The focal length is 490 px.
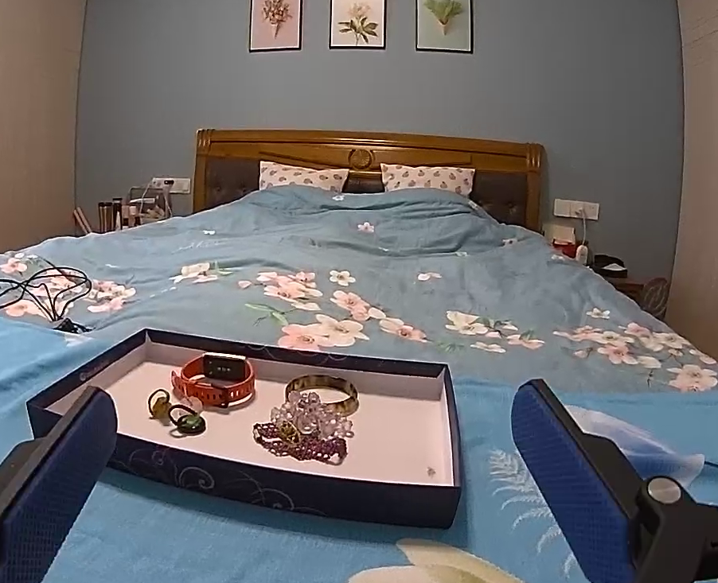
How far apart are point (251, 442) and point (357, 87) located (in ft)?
7.67

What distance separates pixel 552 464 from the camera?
93 mm

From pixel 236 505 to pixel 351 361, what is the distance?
7.73 inches

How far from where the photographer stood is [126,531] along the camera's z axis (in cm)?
23.2

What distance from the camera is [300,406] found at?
0.38 m

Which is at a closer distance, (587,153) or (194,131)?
(587,153)

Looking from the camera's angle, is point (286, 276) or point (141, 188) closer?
point (286, 276)

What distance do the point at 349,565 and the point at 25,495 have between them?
8.33 inches

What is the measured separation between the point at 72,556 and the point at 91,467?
0.18 meters

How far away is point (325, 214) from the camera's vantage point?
201.4cm

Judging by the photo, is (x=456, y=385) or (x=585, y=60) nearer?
(x=456, y=385)

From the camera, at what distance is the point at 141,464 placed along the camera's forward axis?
28.0 cm

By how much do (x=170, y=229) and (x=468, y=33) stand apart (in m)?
1.77

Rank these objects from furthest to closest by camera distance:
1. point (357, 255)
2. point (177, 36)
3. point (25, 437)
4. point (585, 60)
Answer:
1. point (177, 36)
2. point (585, 60)
3. point (357, 255)
4. point (25, 437)

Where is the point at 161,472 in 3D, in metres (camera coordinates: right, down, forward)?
(-0.122, 0.117, 0.279)

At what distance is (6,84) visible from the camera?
1969 mm

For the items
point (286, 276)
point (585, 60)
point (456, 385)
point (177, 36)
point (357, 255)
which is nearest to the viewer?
point (456, 385)

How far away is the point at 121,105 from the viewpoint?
2.56 m

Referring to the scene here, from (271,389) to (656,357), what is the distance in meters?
0.70

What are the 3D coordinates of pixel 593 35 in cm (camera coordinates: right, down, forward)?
(128.4, -131.6, 212.3)

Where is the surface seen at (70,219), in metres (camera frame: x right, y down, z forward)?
(-1.850, -0.445, 2.733)

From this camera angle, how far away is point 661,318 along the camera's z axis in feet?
7.87

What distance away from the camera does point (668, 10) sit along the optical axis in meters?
2.00
